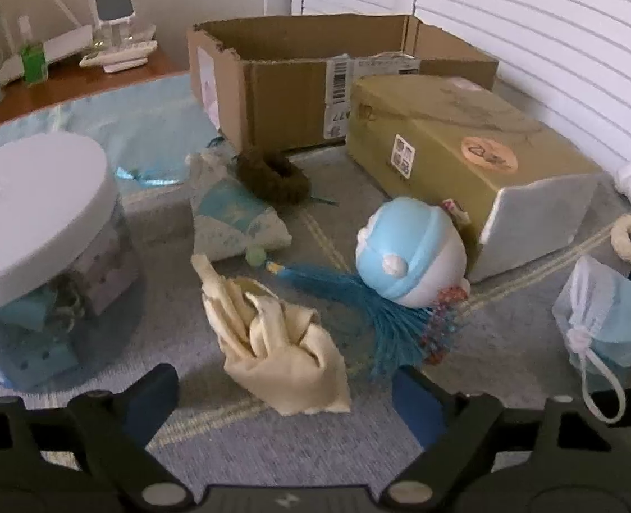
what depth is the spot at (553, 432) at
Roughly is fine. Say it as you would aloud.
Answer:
three inches
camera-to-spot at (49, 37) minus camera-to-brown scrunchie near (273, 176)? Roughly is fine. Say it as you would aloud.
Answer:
eighteen inches
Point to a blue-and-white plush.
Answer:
(410, 254)
